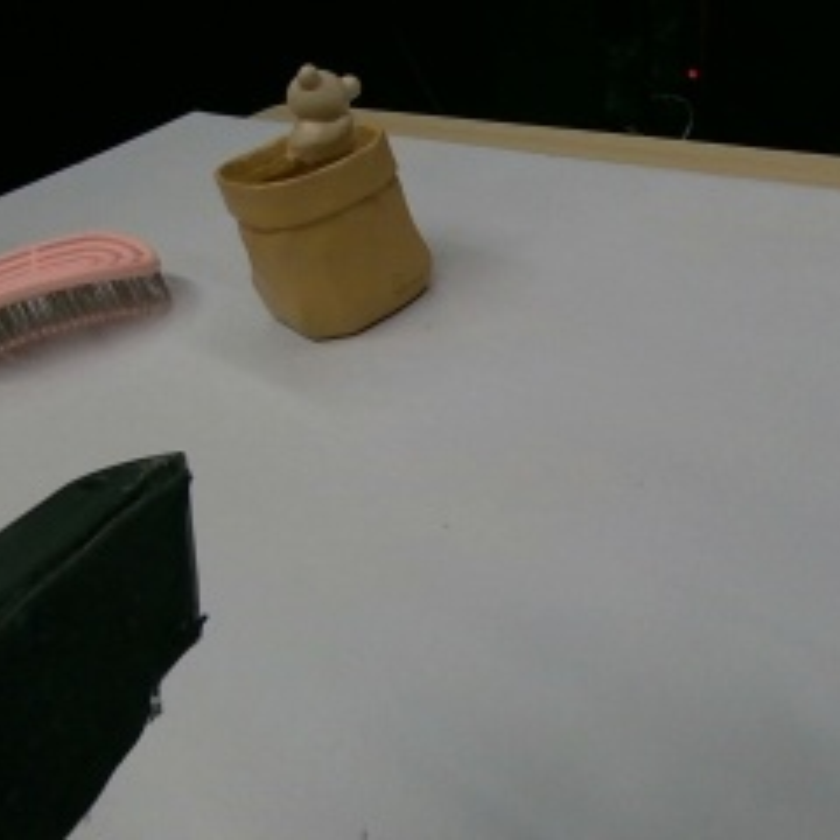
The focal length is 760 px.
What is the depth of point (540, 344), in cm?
32.5
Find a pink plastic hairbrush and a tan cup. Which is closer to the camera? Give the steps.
Pink plastic hairbrush: pixel (75, 281), depth ≈ 37.7 cm
Tan cup: pixel (337, 253), depth ≈ 32.8 cm
Comparison: 32.8 < 37.7
Answer: tan cup
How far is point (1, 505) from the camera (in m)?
0.296
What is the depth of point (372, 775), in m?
0.189
